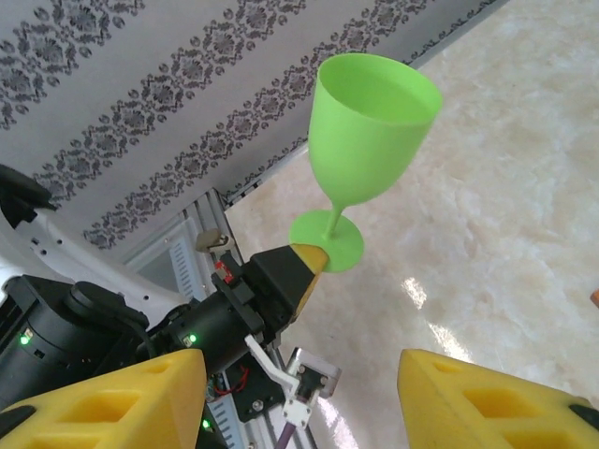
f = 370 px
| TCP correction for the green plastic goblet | 58 mm to the right; 32 mm up |
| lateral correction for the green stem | Right |
